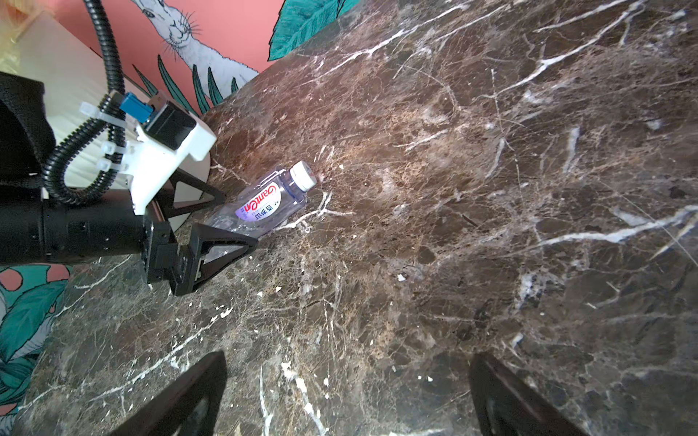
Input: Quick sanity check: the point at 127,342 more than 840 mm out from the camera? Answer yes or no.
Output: No.
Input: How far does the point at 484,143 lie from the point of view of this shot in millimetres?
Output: 243 mm.
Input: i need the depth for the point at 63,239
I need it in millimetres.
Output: 184 mm.
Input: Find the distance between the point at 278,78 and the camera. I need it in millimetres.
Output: 478 mm.
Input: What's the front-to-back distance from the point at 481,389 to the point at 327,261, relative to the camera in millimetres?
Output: 197 mm.
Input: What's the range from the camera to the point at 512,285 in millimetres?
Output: 192 mm.
